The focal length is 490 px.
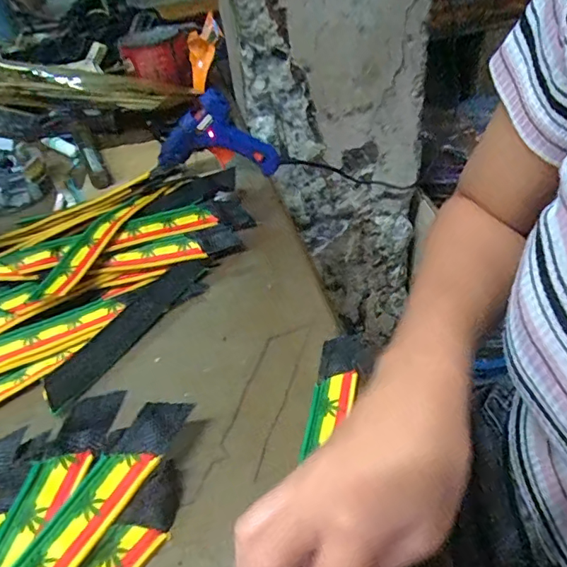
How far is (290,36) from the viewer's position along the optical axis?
50.9 cm

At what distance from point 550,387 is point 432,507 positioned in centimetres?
7.6

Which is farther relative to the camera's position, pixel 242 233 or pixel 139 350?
pixel 242 233

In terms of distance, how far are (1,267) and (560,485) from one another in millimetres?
424

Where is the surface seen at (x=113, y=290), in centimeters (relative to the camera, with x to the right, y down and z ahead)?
(-14.3, 0.6, 41.4)

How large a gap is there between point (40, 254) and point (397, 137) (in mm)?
428

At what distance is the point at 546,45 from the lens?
9.84 inches

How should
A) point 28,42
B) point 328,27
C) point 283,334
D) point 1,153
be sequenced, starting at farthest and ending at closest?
point 28,42, point 1,153, point 328,27, point 283,334

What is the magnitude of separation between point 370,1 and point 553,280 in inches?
15.86

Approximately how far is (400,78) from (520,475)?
437mm

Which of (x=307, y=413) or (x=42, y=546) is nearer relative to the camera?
(x=42, y=546)

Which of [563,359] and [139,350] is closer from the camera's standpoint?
[563,359]

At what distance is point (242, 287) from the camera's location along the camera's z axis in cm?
41.1

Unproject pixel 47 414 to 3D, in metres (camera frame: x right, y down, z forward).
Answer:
(-0.157, 0.087, 0.328)

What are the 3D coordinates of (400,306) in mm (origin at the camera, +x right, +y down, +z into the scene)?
(192, 38, 808)

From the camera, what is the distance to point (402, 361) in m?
0.255

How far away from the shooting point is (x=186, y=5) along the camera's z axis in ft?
4.161

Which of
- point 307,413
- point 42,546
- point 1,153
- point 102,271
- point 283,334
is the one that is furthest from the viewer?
point 1,153

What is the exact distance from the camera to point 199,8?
135.5 centimetres

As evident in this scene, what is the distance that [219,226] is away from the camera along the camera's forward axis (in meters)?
0.455

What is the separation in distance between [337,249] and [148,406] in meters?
0.465

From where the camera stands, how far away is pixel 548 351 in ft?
0.733

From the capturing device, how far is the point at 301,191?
0.653 m
